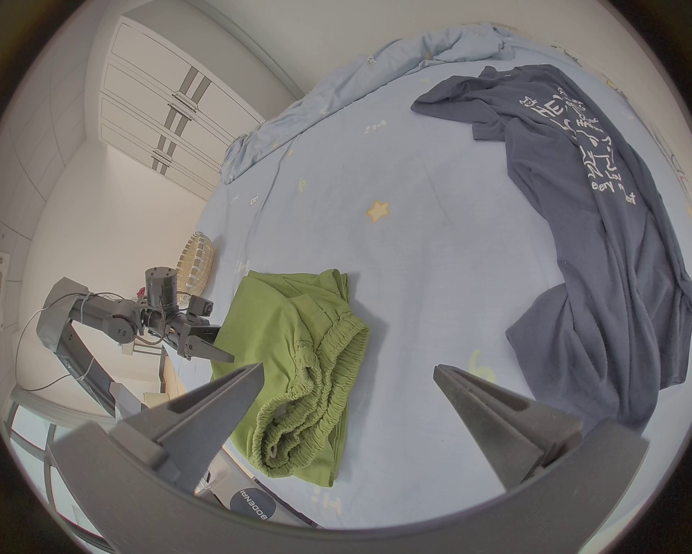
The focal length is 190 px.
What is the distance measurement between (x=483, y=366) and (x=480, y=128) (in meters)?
0.313

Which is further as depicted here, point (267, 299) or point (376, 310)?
point (267, 299)

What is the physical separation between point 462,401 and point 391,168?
11.97 inches

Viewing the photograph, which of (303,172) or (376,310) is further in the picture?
(303,172)

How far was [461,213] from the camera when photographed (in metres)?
0.186

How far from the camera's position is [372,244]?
0.773 ft

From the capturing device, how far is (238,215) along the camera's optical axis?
1.817ft

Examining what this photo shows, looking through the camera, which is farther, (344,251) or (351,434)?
(344,251)

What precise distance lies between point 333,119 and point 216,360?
2.139ft

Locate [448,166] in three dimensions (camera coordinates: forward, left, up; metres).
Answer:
(0.212, -0.141, 0.152)

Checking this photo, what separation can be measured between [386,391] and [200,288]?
0.592m

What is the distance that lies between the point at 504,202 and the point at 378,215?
158mm

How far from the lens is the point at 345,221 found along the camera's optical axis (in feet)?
0.904

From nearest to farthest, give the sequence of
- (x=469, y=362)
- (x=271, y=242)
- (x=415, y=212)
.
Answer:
(x=469, y=362) → (x=415, y=212) → (x=271, y=242)

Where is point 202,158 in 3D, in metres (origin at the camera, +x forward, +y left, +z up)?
(1.266, 1.326, 1.095)

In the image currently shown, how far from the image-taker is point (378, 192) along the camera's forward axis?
0.859 ft

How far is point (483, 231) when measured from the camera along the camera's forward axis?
16.6 centimetres

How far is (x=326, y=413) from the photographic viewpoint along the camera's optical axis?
163 millimetres

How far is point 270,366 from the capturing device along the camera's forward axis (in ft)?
0.690

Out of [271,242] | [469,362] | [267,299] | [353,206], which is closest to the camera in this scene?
[469,362]

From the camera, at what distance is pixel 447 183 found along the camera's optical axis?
0.206 meters

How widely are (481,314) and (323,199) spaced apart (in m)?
0.301

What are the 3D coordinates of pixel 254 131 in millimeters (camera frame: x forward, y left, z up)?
(840, 527, 847)
